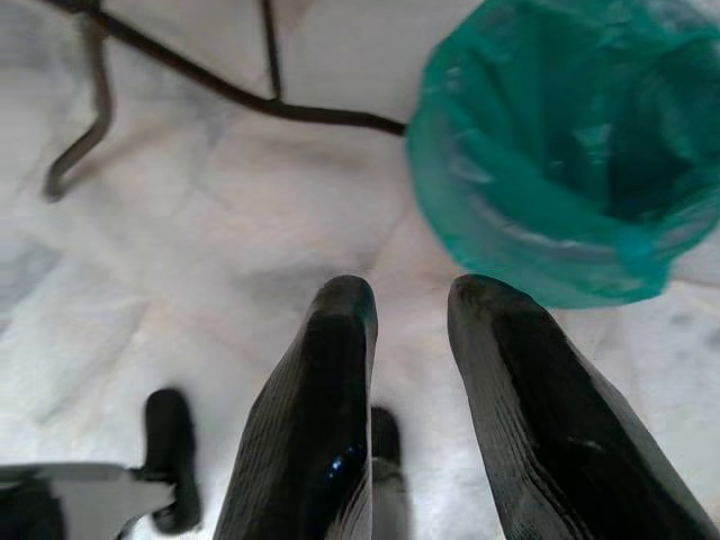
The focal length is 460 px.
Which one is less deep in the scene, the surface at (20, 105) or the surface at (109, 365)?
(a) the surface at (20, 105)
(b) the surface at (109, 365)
(b) the surface at (109, 365)
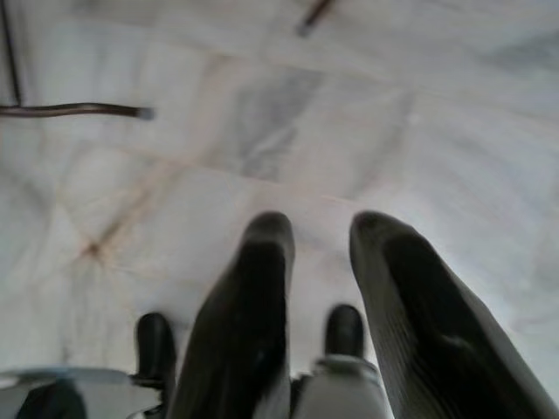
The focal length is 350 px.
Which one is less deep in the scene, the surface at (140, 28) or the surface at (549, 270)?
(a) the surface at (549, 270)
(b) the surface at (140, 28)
(a) the surface at (549, 270)
